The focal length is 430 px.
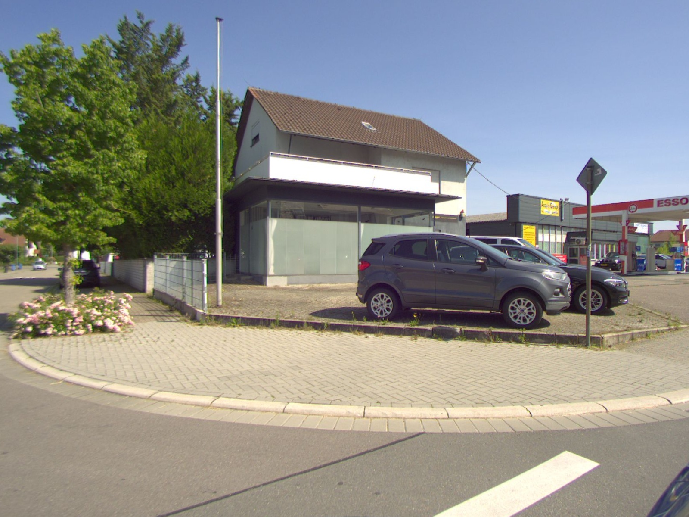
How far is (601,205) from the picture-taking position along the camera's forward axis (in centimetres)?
2980

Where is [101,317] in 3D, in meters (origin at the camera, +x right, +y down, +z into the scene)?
(-4.85, 1.14, 8.72)

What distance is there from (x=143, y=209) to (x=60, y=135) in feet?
27.4

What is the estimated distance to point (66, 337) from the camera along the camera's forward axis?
325 inches

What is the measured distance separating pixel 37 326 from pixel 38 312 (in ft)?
0.93

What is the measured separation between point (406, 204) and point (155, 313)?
10.7 meters

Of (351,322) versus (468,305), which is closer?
(468,305)

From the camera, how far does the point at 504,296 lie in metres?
7.53

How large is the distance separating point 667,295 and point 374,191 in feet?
33.9

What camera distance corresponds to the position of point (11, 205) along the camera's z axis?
8529 millimetres

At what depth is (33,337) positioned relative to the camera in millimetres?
8058

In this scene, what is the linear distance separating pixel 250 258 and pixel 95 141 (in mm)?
11695

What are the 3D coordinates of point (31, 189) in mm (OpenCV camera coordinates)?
(-6052, -1291, 8438)

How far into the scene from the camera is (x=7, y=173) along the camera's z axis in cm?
852

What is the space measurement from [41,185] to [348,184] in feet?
31.6

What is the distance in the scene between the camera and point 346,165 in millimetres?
16934

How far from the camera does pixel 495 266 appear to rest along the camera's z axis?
735 centimetres

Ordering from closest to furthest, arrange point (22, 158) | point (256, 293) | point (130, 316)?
point (22, 158)
point (130, 316)
point (256, 293)

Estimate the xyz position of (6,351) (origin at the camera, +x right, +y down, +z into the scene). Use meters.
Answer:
(-5.53, 1.46, 7.18)

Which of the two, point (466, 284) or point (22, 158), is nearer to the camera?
point (466, 284)

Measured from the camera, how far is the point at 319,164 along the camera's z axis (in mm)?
16405

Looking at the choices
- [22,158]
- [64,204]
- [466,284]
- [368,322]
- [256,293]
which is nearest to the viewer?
[466,284]

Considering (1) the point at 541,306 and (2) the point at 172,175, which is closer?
(1) the point at 541,306
